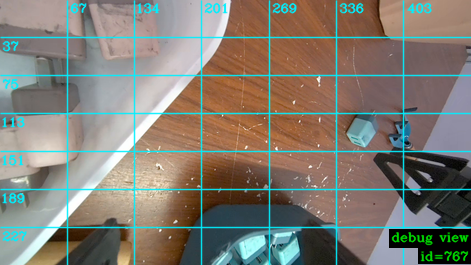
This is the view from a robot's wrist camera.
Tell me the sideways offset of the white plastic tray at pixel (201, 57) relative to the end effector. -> Left: 0.4 cm
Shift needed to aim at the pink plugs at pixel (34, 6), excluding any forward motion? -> Left: 9.8 cm, then up: 9.0 cm
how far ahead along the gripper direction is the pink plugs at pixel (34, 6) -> 5.7 cm
